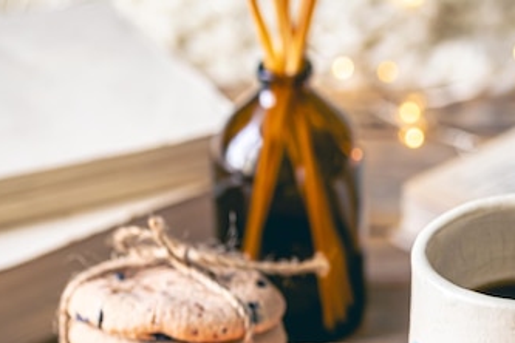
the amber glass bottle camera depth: 29.2 in
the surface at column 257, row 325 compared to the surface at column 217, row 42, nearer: the surface at column 257, row 325
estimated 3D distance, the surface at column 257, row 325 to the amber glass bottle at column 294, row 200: 3.9 in
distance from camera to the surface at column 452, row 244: 24.3 in
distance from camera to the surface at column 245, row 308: 25.6 in
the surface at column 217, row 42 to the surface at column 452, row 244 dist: 15.5 in
